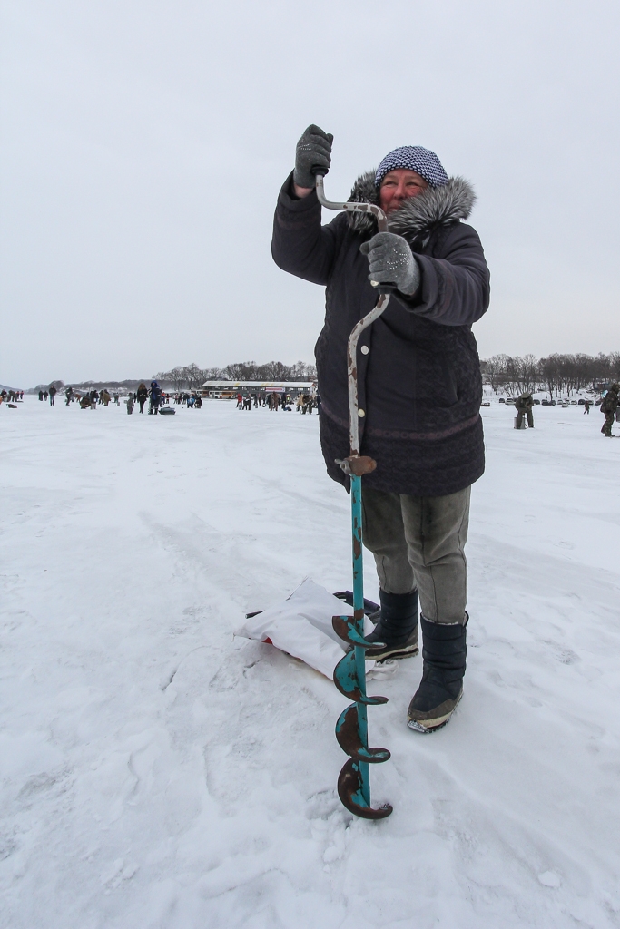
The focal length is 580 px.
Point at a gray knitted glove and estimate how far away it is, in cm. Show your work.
Position in the image: (311, 155)
Edges: (301, 186), (320, 129)
Size in pixels = sqrt((320 - 301)^2 + (186 - 129)^2) = 60 px
True size ≈ 14.2 cm
Depth = focal length * true size / size in pixels = 580 * 14.2 / 60 = 137.3 cm
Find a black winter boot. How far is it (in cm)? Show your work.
Position in the image: (438, 675)
Edges: (428, 731), (449, 624)
Size in pixels = sqrt((449 - 428)^2 + (731 - 624)^2) = 109 px
True size ≈ 29.9 cm
Depth = focal length * true size / size in pixels = 580 * 29.9 / 109 = 159.1 cm
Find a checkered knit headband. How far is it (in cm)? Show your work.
Position in the image: (414, 163)
Edges: (381, 161), (442, 167)
Size in pixels = sqrt((442 - 381)^2 + (167 - 161)^2) = 61 px
True size ≈ 17.0 cm
Depth = focal length * true size / size in pixels = 580 * 17.0 / 61 = 161.6 cm
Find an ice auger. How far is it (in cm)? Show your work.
Position in the image: (347, 623)
Edges: (323, 172), (356, 814)
Size in pixels = sqrt((356 - 323)^2 + (814 - 172)^2) = 643 px
True size ≈ 140.9 cm
Depth = focal length * true size / size in pixels = 580 * 140.9 / 643 = 127.1 cm
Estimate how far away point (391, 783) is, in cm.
133.7
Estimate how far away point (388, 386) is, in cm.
153.5
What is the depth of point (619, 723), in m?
1.54
